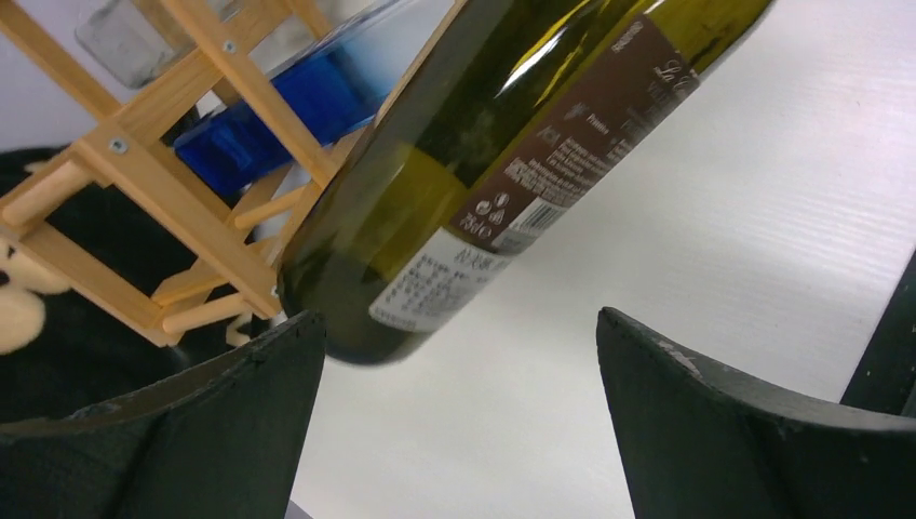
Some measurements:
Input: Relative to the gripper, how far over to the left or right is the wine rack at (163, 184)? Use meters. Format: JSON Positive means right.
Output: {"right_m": -0.148}
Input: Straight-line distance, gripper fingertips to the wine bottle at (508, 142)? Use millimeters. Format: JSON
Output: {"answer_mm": 57}
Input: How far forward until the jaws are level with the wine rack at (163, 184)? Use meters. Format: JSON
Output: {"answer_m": 0.097}
